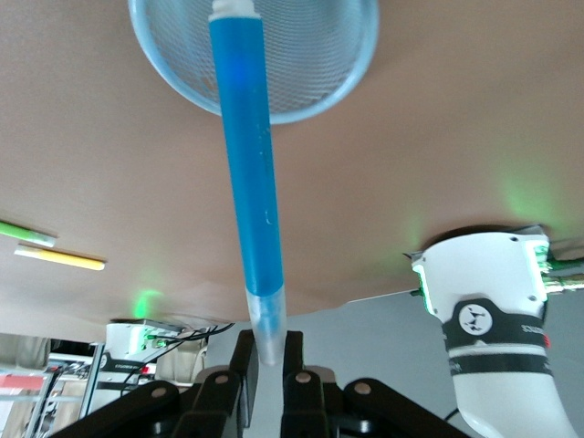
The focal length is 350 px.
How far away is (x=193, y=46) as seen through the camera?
0.162 meters

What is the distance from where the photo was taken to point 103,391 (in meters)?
1.020

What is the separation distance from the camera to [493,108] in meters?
0.284

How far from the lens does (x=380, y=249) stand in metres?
0.551

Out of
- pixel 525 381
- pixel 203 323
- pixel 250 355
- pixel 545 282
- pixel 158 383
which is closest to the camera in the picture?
pixel 158 383

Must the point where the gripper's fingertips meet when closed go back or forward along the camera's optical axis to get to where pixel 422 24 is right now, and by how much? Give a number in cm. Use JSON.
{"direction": "forward", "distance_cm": 5.9}

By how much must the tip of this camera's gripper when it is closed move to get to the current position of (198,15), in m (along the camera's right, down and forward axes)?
(-0.035, -0.158, 0.004)

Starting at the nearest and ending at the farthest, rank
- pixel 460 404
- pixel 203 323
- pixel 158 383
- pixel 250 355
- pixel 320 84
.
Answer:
pixel 158 383, pixel 250 355, pixel 320 84, pixel 460 404, pixel 203 323

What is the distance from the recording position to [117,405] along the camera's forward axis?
103 millimetres

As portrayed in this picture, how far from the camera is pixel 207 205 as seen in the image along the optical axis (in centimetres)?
44.1

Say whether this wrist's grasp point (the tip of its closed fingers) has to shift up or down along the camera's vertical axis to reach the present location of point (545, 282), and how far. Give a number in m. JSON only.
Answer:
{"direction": "down", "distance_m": 0.028}

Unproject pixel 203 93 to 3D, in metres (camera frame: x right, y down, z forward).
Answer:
(-0.042, -0.058, 0.161)

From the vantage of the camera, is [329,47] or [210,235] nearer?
[329,47]

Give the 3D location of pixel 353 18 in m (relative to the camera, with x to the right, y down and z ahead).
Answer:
(0.024, -0.082, 0.143)

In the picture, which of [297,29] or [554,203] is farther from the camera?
[554,203]

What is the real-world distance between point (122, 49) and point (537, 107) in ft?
1.049

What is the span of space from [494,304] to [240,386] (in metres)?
0.418

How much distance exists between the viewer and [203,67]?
164 mm

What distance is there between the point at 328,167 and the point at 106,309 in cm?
89.9

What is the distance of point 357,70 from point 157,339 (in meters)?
1.157

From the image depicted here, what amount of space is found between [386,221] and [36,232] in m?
0.507

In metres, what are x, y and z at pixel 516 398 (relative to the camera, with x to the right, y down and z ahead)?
(0.247, 0.197, 0.387)

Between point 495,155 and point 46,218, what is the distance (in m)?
0.560

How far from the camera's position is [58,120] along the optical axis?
12.25 inches

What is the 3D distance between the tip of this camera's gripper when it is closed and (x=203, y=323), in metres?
1.048

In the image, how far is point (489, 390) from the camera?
40.2 centimetres

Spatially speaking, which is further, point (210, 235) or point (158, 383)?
point (210, 235)
